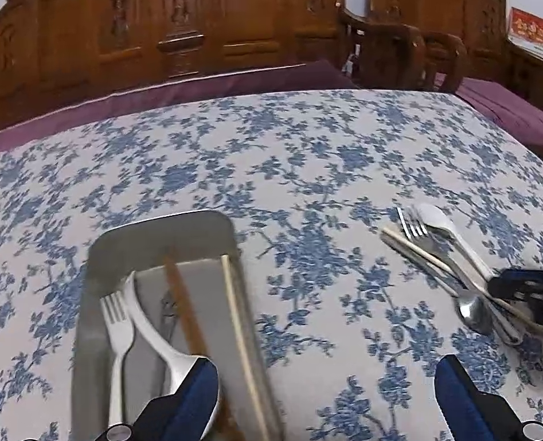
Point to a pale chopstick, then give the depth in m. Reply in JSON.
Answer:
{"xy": [241, 339], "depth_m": 0.252}

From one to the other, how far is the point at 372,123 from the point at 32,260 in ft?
1.722

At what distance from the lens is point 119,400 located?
8.11 inches

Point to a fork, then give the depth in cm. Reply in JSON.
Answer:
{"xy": [116, 334], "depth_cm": 25.1}

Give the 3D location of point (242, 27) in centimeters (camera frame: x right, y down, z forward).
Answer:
(-12.6, -69.5, 113.6)

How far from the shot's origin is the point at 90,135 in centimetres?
56.8

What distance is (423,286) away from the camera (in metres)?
0.285

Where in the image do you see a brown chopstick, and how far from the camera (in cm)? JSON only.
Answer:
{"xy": [182, 305], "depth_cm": 27.4}

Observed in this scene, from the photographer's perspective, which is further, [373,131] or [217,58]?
[217,58]

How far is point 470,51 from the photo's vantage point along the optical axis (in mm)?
1252

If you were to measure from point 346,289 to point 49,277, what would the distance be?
0.297 m

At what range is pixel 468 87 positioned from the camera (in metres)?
1.088

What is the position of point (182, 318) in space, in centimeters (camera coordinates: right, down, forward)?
(-7.2, 7.5, 26.4)

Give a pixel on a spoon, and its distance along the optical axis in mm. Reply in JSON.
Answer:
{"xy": [156, 334], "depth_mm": 235}

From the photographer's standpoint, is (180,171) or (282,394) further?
(180,171)

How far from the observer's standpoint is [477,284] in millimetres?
277

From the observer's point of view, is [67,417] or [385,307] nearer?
[67,417]

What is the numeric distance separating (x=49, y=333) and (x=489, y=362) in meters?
0.375

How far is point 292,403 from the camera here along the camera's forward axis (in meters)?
0.212

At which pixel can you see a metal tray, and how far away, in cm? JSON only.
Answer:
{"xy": [156, 230], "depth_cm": 28.9}

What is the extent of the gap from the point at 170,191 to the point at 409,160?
0.315m

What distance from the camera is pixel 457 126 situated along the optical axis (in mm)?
568
